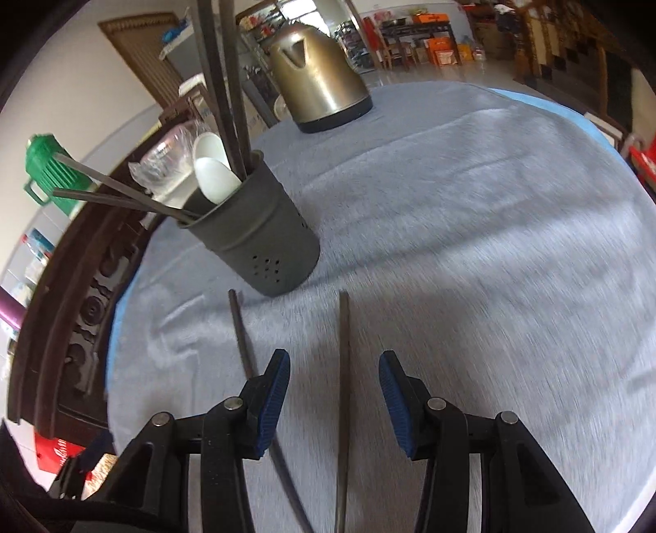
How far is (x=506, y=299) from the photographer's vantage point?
0.145m

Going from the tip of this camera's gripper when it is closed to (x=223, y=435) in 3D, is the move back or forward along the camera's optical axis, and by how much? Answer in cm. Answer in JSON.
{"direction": "back", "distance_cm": 6.8}

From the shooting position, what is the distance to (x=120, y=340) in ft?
1.087

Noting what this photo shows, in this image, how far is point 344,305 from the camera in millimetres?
194

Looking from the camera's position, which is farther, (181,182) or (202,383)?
(181,182)

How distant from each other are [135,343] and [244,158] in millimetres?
353

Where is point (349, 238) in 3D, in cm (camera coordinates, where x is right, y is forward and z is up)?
(1.7, 23.1, 4.7)

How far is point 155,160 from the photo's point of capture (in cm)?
30.0

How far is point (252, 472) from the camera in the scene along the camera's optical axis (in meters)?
0.149

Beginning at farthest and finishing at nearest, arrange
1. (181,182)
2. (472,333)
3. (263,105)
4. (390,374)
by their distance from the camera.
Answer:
(263,105) → (181,182) → (472,333) → (390,374)

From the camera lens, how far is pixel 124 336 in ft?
1.084

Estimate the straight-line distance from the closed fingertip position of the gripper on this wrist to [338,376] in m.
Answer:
0.045

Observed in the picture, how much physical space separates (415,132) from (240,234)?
11.47 inches

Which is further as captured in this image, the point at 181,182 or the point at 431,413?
the point at 181,182

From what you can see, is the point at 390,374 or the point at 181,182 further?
the point at 181,182

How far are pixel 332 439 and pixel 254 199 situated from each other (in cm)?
16.6

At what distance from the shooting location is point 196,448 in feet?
0.205

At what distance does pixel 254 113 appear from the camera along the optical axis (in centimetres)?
191.8

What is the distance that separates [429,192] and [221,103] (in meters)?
0.201

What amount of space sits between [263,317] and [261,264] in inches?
2.44

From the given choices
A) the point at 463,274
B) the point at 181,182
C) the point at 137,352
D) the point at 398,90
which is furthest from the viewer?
the point at 398,90

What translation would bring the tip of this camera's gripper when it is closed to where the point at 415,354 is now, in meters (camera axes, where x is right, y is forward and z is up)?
(0.054, 0.025, -0.006)

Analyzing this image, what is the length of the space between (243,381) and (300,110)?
1.369ft

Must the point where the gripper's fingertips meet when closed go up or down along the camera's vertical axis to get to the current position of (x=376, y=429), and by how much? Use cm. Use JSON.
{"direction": "down", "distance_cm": 5.1}

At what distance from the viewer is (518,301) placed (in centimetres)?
14.0

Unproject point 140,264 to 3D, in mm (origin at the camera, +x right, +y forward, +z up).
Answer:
(-438, 457, 57)

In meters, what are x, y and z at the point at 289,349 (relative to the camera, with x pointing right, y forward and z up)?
(-0.033, 0.194, -0.047)
